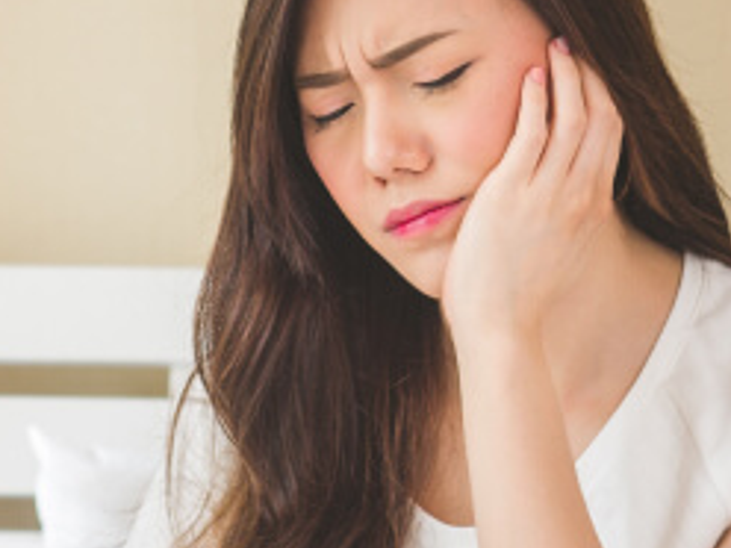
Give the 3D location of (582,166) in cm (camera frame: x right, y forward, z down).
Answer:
(15, 122, -8)

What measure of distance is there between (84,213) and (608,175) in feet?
3.92

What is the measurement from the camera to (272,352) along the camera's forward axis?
1397 millimetres

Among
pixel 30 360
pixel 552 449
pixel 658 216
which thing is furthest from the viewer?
pixel 30 360

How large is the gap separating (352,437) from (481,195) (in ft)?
0.89

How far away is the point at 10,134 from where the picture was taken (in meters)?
2.30

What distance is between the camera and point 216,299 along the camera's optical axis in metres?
1.42

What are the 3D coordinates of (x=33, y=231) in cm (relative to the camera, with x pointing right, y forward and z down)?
(-46, 230, -6)

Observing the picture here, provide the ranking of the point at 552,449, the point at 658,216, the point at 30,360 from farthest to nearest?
the point at 30,360, the point at 658,216, the point at 552,449

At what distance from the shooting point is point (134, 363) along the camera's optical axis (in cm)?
223

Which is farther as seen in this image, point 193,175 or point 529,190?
point 193,175

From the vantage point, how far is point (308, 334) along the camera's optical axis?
140cm

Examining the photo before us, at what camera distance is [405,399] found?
142 centimetres

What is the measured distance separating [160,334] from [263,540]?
35.4 inches

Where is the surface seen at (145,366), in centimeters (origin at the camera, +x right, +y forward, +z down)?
(-30, 228, 13)

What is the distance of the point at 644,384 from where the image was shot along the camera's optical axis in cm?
132

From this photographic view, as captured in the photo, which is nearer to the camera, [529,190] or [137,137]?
[529,190]

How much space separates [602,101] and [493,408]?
9.3 inches

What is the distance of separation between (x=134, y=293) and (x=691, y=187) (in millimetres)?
1005

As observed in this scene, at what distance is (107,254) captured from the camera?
2307 millimetres

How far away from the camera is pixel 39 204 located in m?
2.30

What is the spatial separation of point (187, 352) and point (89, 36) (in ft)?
1.54

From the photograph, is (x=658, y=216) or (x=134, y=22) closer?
(x=658, y=216)
